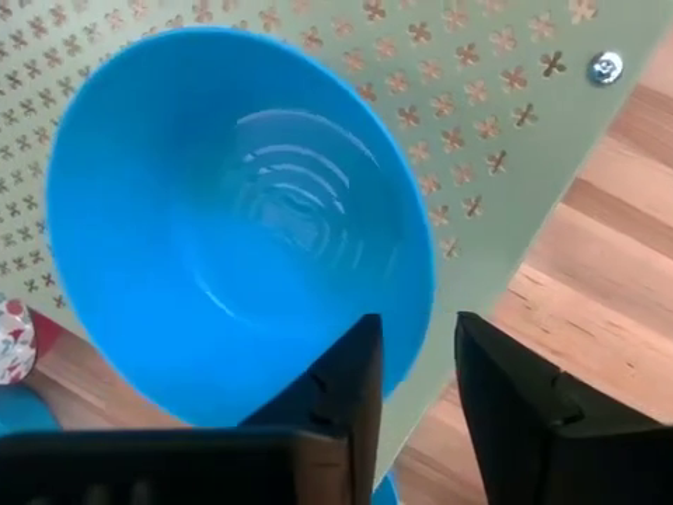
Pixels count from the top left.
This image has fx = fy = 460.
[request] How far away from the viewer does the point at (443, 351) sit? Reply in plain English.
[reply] Looks like 16.5 cm.
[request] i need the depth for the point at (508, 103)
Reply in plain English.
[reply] Close to 13.5 cm.
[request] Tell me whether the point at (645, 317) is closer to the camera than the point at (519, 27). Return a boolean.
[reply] False
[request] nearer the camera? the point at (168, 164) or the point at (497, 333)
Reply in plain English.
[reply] The point at (497, 333) is nearer.
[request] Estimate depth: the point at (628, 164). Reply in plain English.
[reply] Roughly 24.3 cm.
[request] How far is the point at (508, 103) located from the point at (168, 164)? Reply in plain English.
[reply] Roughly 11.0 cm.
